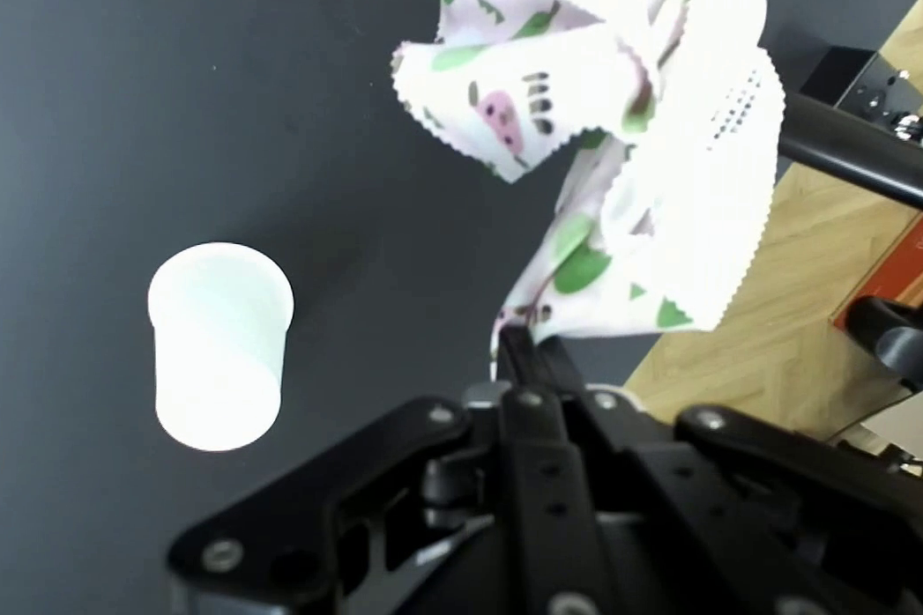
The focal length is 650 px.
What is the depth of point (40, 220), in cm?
37.3
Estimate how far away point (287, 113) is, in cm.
37.7
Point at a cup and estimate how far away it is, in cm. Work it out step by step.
Position in the image: (221, 296)
Edge pixels: (155, 346), (284, 346)
Apparent span = 284 - 155 = 129 px
Real span: about 7.0 cm
Distance from the camera = focal length * real span / apparent span = 650 * 7.0 / 129 = 35.3 cm
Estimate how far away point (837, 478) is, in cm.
10.4
